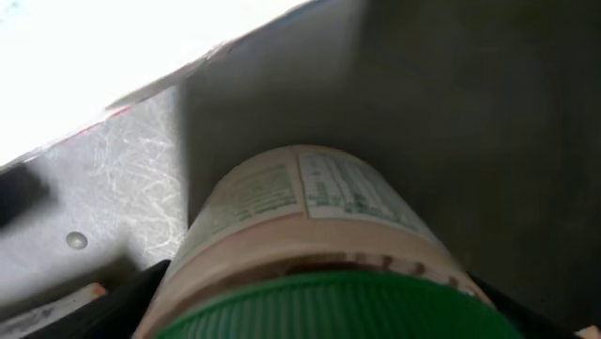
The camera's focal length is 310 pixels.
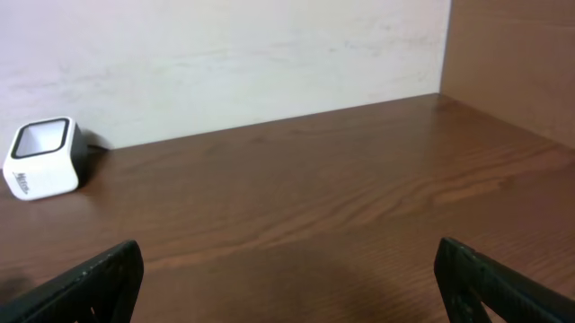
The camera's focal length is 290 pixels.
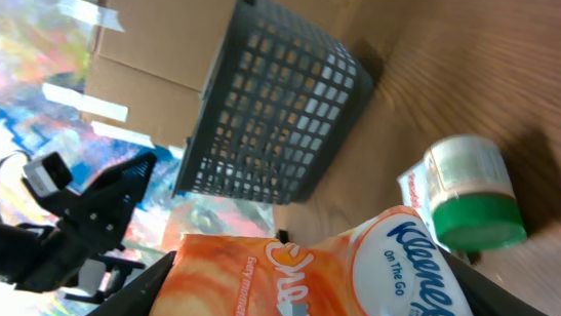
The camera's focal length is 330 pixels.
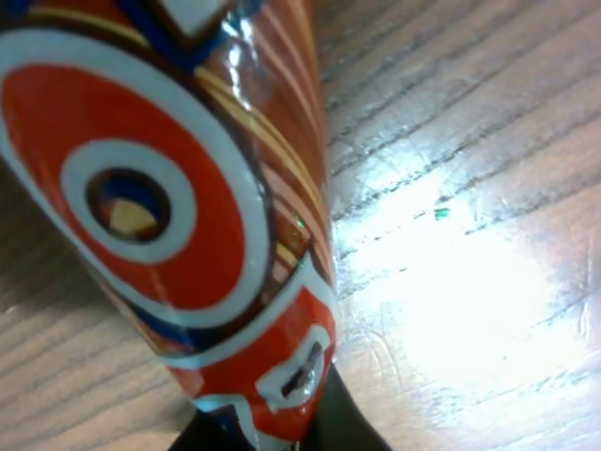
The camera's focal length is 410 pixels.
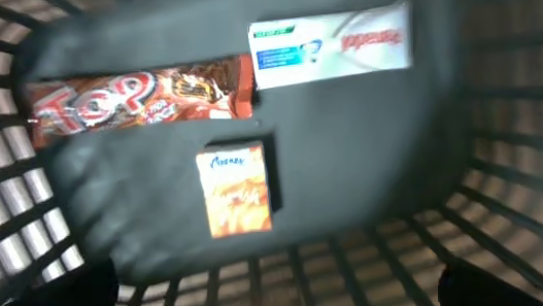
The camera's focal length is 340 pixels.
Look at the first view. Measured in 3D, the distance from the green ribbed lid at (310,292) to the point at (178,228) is 6.8 cm.
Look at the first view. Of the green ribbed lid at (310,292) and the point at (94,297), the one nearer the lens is the green ribbed lid at (310,292).
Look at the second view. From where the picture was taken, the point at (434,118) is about 55.5 cm away.
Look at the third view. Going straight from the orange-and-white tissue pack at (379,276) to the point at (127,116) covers 108.3 cm.
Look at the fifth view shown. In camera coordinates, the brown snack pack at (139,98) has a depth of 26.1 cm.
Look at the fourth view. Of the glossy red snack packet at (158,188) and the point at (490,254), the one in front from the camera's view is the glossy red snack packet at (158,188).
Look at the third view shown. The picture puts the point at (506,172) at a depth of 27.3 cm.
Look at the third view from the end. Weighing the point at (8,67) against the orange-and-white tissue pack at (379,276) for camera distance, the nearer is the orange-and-white tissue pack at (379,276).
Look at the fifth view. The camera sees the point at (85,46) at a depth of 26.8 cm.
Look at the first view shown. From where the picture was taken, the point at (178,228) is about 10.1 cm away.
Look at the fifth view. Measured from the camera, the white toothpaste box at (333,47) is 25.2 cm away.
